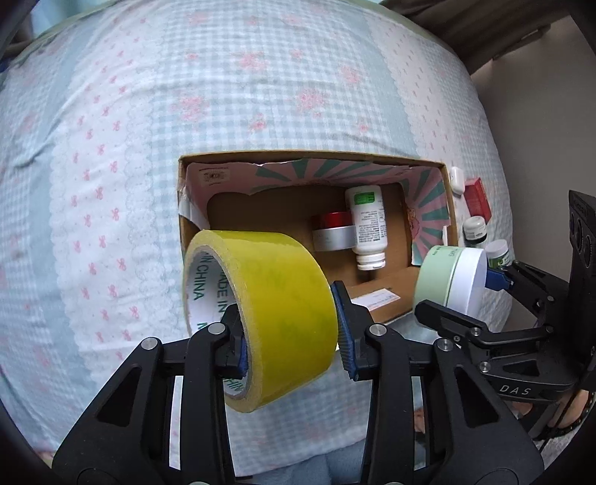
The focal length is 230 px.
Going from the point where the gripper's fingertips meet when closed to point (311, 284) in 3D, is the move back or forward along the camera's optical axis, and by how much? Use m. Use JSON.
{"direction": "back", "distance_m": 0.034}

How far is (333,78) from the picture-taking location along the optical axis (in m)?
0.314

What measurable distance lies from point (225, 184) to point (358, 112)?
0.243 meters

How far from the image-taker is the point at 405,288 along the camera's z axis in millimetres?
265

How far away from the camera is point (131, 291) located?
214 mm

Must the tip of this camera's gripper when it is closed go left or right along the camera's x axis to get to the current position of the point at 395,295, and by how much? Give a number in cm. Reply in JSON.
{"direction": "right", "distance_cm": 11.7}

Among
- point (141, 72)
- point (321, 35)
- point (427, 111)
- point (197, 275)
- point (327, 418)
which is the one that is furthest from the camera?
point (427, 111)

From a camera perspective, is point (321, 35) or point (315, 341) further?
point (321, 35)

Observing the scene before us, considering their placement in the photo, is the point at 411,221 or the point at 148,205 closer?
the point at 148,205

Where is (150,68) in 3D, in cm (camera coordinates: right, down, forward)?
(-21.8, -23.6, 22.3)

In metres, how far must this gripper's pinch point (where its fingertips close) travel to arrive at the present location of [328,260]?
0.171

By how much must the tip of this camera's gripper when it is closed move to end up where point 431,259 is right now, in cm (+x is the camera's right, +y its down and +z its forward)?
(10.5, -1.0, 2.8)

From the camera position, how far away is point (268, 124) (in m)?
0.279

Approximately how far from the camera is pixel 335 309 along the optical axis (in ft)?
0.313

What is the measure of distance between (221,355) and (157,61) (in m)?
0.381

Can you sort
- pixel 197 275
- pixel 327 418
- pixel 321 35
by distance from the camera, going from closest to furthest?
pixel 197 275, pixel 327 418, pixel 321 35

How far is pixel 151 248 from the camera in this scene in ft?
0.745

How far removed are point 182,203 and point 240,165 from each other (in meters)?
0.058

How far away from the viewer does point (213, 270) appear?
137 mm

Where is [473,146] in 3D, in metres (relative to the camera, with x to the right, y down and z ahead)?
(0.460, -0.216, 0.445)

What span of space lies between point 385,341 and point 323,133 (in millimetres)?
291

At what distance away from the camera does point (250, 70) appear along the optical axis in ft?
0.892

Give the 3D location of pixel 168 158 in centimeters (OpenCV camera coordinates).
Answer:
(-15.7, -8.4, 23.7)

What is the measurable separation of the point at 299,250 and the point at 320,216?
155mm

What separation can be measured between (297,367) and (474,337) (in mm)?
99

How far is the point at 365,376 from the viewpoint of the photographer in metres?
0.068

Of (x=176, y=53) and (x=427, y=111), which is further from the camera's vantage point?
(x=427, y=111)
